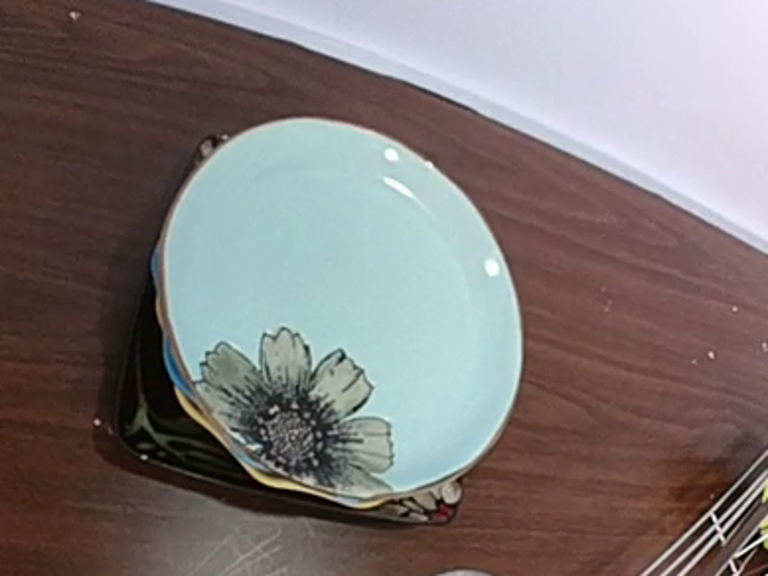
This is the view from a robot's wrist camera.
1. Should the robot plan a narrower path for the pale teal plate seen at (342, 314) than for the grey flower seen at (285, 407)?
No
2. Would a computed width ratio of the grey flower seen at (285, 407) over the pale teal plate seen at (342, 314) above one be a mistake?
Yes
